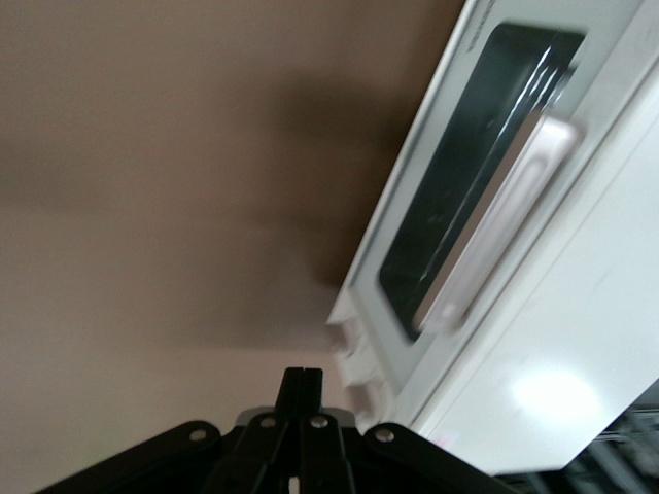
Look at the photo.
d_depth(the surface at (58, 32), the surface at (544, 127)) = 8.0cm
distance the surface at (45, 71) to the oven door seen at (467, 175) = 29.7cm
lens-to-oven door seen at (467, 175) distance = 26.5cm
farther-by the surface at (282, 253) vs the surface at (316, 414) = 29.9cm
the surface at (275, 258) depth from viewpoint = 41.0cm
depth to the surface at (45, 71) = 27.1cm
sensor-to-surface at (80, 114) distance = 29.1cm
